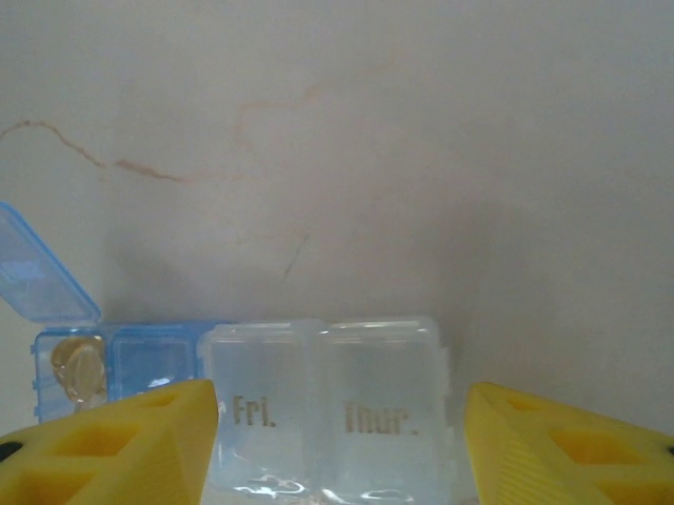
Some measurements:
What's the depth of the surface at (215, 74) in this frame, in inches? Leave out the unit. 5
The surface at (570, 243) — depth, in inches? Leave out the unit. 4
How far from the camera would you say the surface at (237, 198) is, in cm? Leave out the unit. 12
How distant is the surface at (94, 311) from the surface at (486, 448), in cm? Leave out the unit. 13
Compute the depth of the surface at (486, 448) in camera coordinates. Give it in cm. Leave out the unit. 8
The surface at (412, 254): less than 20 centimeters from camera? Yes
